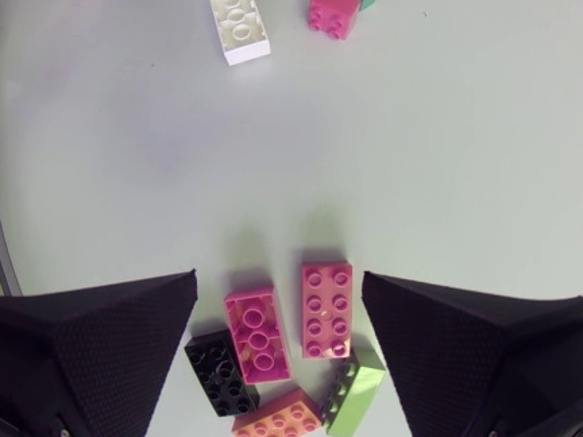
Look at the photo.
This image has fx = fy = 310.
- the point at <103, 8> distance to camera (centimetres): 20
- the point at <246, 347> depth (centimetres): 19
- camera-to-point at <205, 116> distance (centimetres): 20
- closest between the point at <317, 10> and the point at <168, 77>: point at <317, 10>
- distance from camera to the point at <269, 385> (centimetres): 21
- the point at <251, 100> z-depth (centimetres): 20
